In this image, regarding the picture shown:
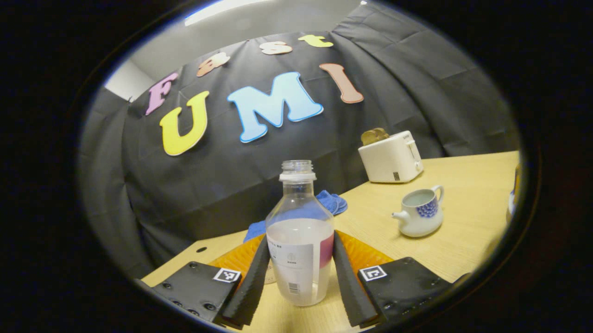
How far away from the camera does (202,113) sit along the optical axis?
0.58 meters

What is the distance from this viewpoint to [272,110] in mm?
600

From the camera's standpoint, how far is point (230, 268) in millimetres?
68

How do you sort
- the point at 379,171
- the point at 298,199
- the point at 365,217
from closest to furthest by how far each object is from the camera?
the point at 298,199, the point at 365,217, the point at 379,171

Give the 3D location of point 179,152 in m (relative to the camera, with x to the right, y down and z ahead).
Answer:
(-0.581, -0.092, 0.561)

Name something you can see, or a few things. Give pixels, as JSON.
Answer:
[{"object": "clear uncapped water bottle", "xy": [300, 240]}]

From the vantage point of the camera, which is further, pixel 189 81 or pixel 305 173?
pixel 189 81

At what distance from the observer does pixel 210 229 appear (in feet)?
1.91

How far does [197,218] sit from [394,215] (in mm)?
774

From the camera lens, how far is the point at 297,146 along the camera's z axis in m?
0.61

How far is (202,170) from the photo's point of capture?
57.3 cm

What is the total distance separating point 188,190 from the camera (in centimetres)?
56.4

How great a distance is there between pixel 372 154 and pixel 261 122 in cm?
47.7

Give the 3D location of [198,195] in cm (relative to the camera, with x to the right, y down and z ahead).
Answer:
(-45.4, 13.8, 56.9)

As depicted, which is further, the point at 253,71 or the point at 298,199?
the point at 253,71

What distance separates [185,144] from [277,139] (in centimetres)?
46.7

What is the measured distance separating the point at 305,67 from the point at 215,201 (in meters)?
0.92

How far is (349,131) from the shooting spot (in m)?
0.65
